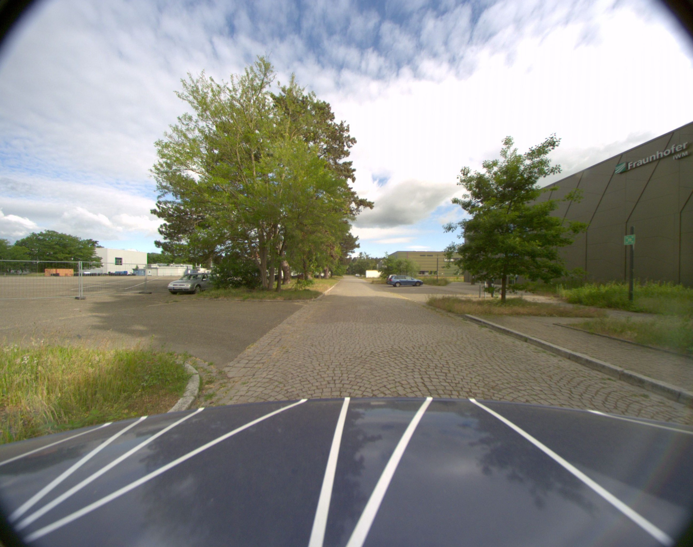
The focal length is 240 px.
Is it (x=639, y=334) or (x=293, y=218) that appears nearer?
(x=639, y=334)

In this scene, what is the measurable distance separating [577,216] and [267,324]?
1026 inches

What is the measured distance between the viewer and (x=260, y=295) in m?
15.1

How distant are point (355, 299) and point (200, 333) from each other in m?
10.3

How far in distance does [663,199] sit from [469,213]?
15157 millimetres

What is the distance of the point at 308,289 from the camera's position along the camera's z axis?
20.9 meters

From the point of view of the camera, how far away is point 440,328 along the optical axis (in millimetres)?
7547

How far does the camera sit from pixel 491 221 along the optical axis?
9.42 metres

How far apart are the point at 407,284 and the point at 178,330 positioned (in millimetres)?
27451

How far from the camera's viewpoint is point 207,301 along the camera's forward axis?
13.5 metres

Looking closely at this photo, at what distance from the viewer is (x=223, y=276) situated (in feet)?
51.8

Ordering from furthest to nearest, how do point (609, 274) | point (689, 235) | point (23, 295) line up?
1. point (609, 274)
2. point (23, 295)
3. point (689, 235)

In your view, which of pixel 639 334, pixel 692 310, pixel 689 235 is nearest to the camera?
pixel 639 334

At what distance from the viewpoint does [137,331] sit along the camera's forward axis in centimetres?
685

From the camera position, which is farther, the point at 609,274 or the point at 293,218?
the point at 609,274

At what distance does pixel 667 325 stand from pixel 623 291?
10.1 m

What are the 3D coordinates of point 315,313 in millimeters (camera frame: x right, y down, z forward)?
(-1409, 1617, 10433)

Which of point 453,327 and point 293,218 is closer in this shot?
point 453,327

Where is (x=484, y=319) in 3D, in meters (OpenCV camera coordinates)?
(4.88, 1.53, 8.70)

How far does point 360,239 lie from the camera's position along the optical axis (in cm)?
5253

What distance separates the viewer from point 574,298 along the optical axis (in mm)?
13477

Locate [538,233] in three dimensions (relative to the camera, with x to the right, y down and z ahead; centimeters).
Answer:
(733, -164, 938)

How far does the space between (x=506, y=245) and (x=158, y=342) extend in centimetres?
1131
